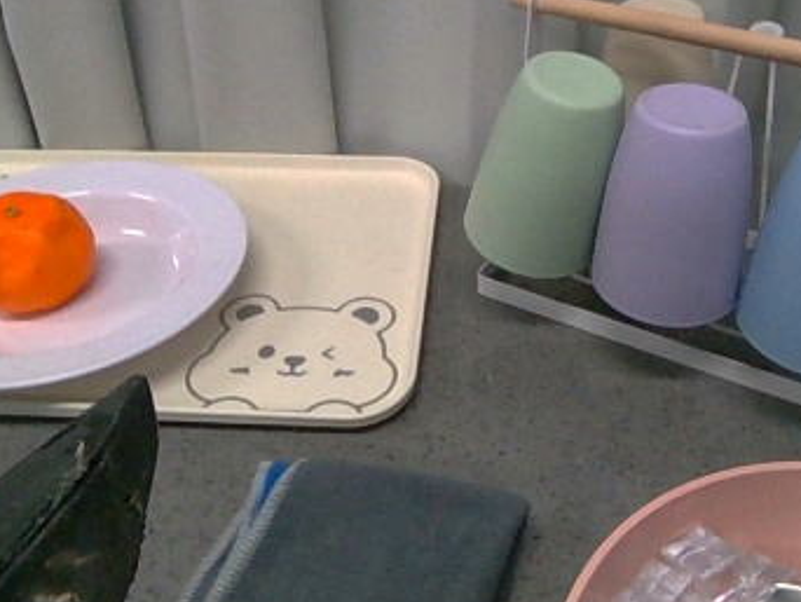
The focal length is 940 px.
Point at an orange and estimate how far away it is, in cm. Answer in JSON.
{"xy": [24, 244], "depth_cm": 53.0}
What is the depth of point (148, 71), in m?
0.692
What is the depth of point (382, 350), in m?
0.532
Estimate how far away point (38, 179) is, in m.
0.647
